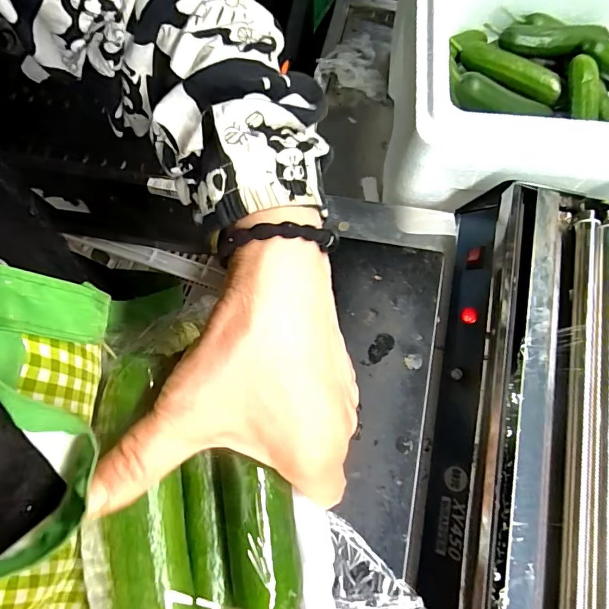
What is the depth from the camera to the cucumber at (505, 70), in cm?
49.9
